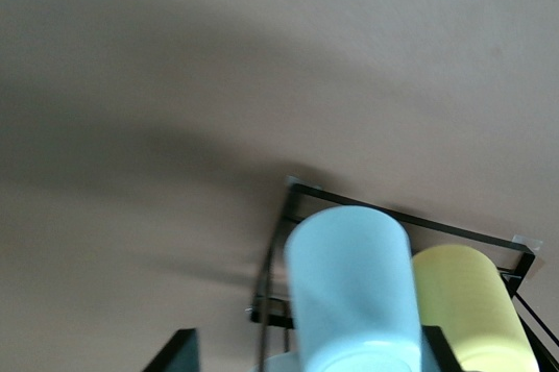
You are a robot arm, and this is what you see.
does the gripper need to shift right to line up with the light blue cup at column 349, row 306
Yes.
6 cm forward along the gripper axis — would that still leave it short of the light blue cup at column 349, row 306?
No.
